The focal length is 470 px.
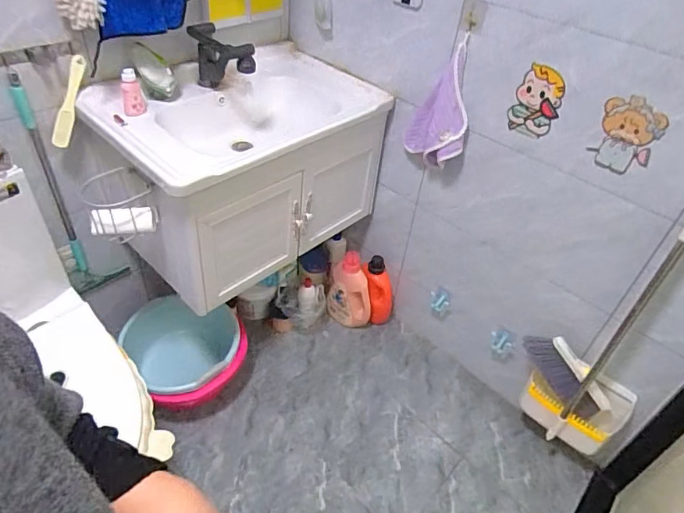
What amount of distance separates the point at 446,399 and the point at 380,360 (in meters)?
0.251

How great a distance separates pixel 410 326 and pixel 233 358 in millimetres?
678

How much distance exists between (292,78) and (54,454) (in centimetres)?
128.7

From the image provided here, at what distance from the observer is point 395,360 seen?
5.539ft

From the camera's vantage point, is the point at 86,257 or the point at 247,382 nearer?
the point at 86,257

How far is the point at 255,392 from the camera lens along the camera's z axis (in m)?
1.542

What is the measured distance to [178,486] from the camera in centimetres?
38.5

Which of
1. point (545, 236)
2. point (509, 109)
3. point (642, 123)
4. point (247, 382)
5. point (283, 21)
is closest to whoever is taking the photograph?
point (642, 123)

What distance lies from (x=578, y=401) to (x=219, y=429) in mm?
1018

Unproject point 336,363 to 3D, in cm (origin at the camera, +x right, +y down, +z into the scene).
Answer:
(-1.7, 36.6, 167.0)

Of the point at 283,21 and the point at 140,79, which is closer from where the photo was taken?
the point at 140,79

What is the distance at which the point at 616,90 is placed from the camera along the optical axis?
89.8 cm

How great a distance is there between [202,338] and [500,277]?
3.260ft

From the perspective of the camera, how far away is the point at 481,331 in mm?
1524

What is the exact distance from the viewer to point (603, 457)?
136.1 centimetres

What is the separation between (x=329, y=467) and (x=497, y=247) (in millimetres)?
802

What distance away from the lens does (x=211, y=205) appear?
100.8cm

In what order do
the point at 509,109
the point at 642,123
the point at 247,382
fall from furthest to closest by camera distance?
the point at 247,382 → the point at 509,109 → the point at 642,123

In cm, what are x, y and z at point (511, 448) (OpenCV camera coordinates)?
(52.8, 59.1, 151.2)

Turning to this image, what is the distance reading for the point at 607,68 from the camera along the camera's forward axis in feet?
2.917

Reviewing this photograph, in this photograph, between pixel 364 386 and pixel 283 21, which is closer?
pixel 283 21

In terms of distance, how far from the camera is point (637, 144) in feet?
3.039

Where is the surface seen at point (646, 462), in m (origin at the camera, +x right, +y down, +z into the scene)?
(0.799, 0.535, 1.277)
